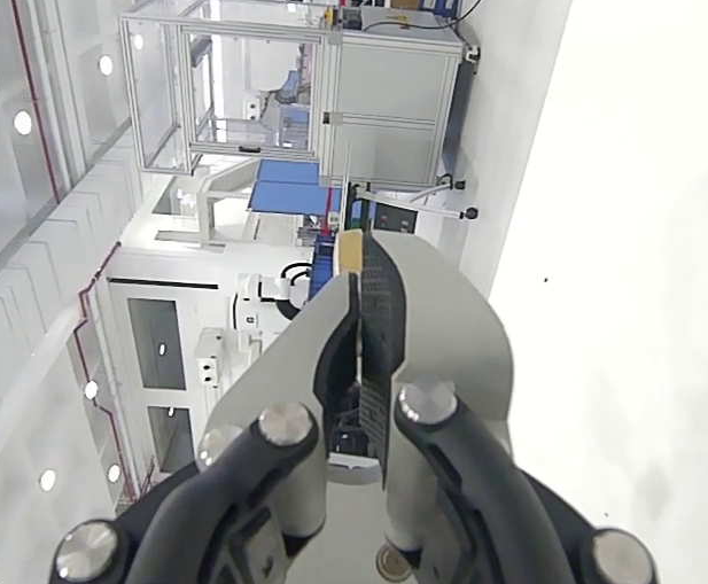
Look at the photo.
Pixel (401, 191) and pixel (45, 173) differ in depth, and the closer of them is pixel (401, 191).
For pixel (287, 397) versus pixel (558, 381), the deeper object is pixel (558, 381).
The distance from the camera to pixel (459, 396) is 0.115m.
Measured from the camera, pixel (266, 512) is 0.099m away.
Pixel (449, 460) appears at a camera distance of 0.099m.
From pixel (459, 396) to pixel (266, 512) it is 0.044m.
